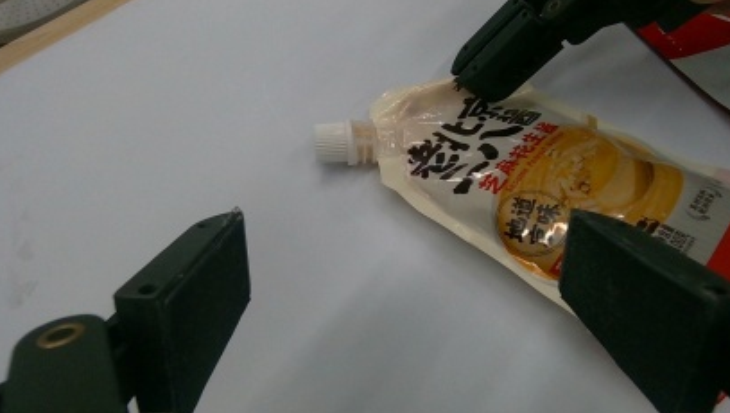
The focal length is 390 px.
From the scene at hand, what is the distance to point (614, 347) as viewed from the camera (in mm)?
78

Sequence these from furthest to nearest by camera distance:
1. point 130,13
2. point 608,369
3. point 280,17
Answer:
1. point 130,13
2. point 280,17
3. point 608,369

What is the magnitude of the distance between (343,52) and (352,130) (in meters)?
0.082

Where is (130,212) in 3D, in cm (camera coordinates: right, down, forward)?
(-11.1, 0.3, 18.3)

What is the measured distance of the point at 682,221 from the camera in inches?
4.85

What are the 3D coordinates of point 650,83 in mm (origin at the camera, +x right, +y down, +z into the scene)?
(135, -58, 184)

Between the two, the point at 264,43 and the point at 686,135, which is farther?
the point at 264,43

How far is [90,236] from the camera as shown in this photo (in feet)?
0.586

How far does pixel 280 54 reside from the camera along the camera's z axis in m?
0.233

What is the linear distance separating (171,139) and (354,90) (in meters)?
0.101

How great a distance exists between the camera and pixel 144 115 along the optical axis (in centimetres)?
22.0

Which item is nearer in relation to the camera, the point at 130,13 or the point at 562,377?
the point at 562,377

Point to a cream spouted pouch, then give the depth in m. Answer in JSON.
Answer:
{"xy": [538, 173], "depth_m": 0.145}

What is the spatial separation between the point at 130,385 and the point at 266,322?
0.269 feet

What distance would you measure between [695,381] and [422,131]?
13.3 cm

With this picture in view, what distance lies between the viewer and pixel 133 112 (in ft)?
0.729

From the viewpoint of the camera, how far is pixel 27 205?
0.634 ft

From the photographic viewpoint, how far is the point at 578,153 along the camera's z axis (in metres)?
0.147
